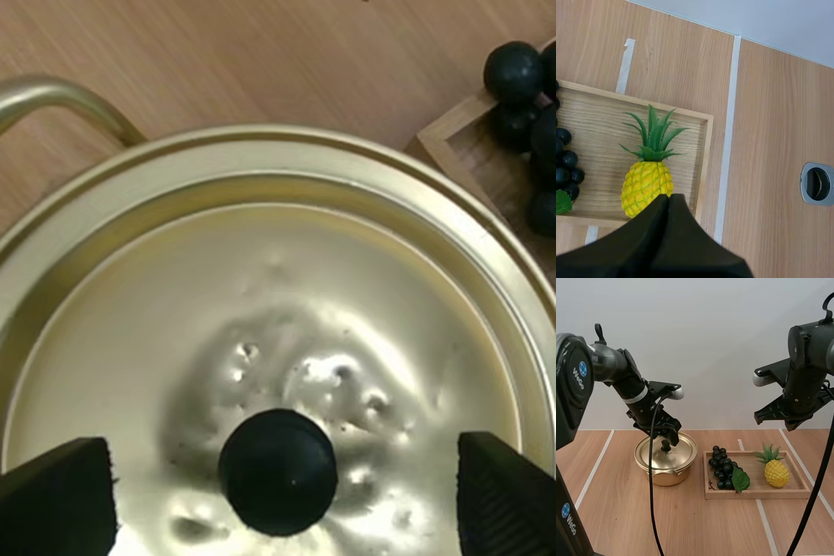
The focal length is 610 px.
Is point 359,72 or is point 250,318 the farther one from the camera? Point 359,72.
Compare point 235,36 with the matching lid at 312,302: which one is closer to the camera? The matching lid at 312,302.
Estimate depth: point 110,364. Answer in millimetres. 155 millimetres.
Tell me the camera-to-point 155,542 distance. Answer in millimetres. 146 millimetres.
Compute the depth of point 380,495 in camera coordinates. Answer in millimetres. 147 millimetres.
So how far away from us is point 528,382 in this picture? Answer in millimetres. 158 millimetres.
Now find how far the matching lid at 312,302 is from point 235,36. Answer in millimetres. 137 millimetres.
